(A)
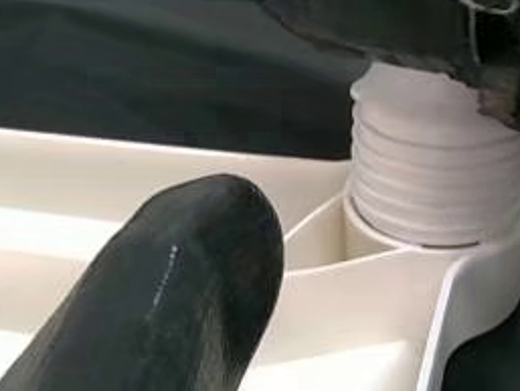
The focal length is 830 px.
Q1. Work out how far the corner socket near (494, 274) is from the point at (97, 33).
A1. 220 mm.

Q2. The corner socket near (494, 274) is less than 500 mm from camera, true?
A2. Yes.

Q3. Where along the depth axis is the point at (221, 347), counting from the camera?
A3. 78 mm.

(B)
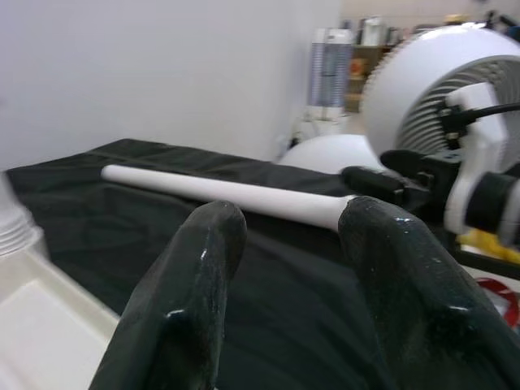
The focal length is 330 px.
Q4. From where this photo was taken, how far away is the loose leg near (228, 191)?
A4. 375 mm.

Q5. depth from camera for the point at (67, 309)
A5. 258 mm.

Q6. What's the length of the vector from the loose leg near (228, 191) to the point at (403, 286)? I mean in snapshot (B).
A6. 317 mm.

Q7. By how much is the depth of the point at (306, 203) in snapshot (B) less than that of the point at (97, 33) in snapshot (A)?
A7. 56 mm.

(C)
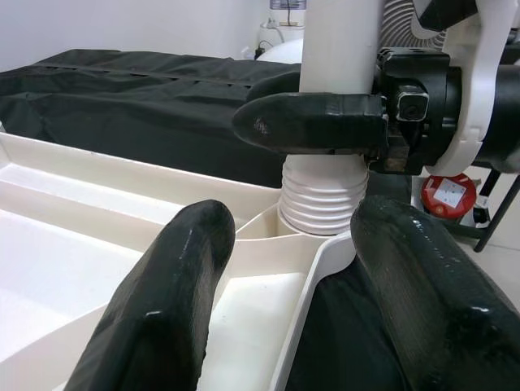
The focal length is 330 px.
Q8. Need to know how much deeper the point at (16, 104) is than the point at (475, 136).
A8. 307 mm.

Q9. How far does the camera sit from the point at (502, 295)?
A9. 58 mm.

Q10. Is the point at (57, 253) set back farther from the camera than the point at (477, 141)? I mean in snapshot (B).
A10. Yes.

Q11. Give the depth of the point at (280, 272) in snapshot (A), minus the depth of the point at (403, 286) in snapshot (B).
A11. 41 mm.

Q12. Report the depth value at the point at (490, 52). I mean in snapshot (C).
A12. 128 mm.

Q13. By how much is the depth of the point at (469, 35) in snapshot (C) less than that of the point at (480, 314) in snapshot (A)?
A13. 104 mm.

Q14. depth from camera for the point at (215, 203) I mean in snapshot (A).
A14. 92 mm.

